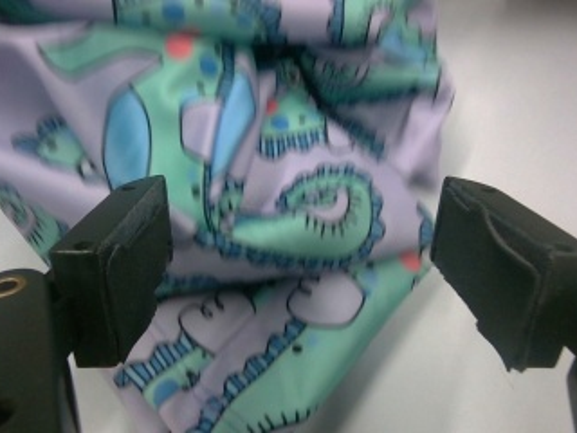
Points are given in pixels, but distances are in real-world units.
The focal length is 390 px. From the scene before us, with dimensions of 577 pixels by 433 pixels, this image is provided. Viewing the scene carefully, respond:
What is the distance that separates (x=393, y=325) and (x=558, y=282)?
0.07m

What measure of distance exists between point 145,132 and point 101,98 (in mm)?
21

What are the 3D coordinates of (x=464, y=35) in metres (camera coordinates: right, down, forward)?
(0.108, -0.112, 0.243)

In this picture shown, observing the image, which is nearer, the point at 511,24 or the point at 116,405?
the point at 116,405

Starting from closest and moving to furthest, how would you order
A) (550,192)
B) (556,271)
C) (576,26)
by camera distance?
(556,271) → (550,192) → (576,26)

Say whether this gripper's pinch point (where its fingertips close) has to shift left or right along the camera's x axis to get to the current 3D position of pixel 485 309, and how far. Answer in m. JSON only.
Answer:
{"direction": "right", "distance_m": 0.037}

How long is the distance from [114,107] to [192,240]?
0.185 ft

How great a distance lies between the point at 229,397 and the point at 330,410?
0.115 ft

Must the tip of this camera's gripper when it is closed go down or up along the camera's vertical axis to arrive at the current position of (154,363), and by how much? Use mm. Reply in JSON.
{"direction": "down", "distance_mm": 40}

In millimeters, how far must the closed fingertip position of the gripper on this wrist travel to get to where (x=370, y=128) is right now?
85

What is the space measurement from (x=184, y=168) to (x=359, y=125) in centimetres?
9.3

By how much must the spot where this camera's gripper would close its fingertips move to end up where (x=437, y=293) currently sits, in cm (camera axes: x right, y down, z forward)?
(4.5, 2.4, 2.5)

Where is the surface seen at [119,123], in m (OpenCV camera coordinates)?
(-0.055, -0.030, 0.125)

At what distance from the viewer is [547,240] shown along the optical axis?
0.07m

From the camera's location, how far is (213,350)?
112 millimetres

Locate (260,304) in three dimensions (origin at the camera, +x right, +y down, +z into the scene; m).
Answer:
(-0.009, 0.027, 0.121)

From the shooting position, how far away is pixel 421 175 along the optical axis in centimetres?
17.5

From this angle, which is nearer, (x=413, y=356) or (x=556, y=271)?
(x=556, y=271)

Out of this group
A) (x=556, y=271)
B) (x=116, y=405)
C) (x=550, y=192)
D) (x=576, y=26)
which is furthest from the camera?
(x=576, y=26)

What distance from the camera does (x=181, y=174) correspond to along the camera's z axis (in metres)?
0.12

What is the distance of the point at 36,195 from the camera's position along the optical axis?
4.34 inches

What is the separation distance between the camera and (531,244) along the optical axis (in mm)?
75

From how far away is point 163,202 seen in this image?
0.317 ft

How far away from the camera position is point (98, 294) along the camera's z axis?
70mm

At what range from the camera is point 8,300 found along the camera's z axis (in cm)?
6.4

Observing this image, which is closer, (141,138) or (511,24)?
(141,138)

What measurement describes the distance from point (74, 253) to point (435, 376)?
0.11 metres
